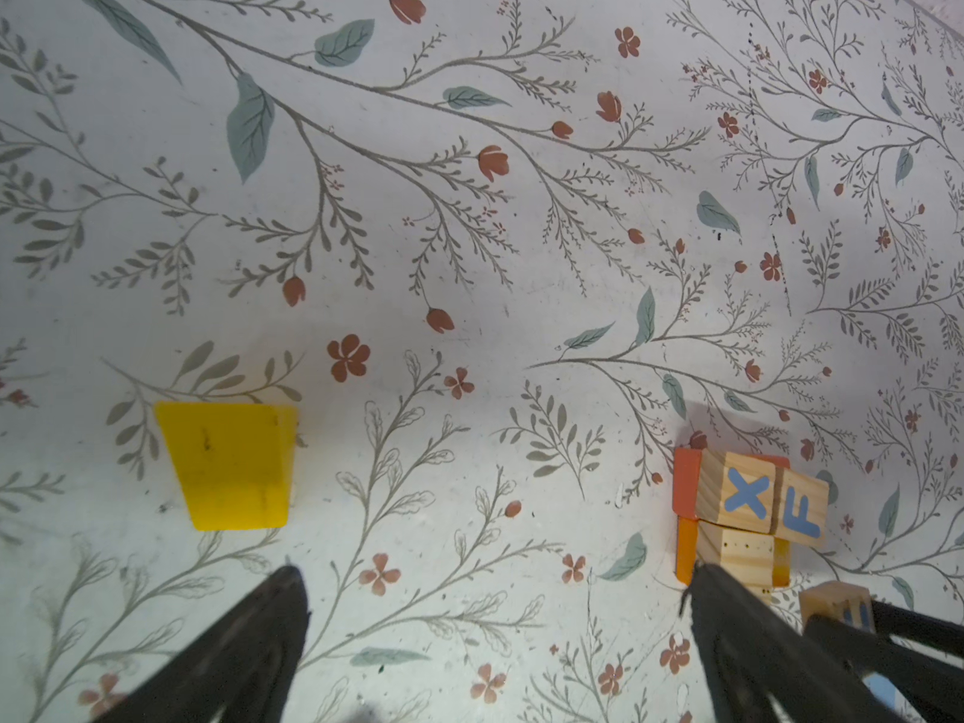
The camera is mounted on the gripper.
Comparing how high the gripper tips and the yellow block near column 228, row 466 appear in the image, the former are lower.
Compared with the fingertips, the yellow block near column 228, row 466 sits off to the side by 8.3 centimeters left.
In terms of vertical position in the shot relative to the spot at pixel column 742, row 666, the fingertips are further up.
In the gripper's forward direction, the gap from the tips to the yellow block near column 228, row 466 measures 3.7 centimeters.
